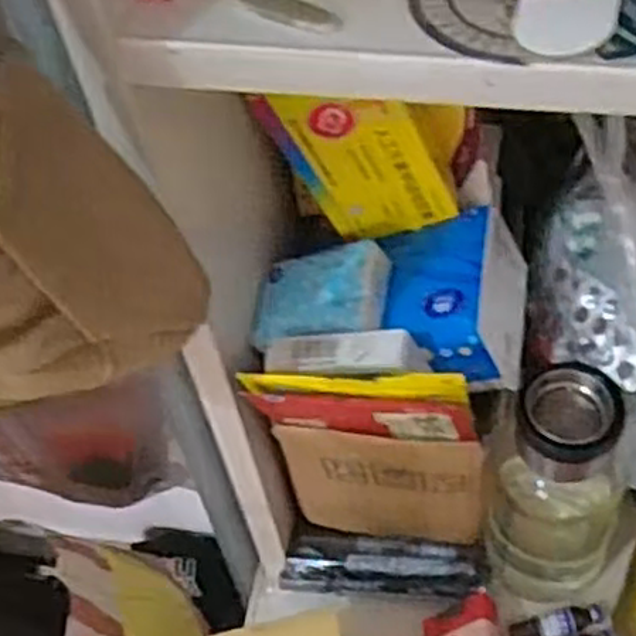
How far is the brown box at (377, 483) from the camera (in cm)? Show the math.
Edges: (288, 476), (482, 494)
Actual size ≈ 12.3 cm
Apparent size = √((482 − 288)² + (494 − 476)²) = 195 px
Focal length ≈ 940 px
Depth = focal length × actual size ÷ apparent size = 940 × 12.3 ÷ 195 = 59.3 cm
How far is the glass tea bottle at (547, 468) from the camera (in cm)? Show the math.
Edges: (582, 363), (538, 601)
Actual size ≈ 16.0 cm
Apparent size = √((582 − 538)² + (601 − 363)²) = 242 px
Depth = focal length × actual size ÷ apparent size = 940 × 16.0 ÷ 242 = 62.1 cm
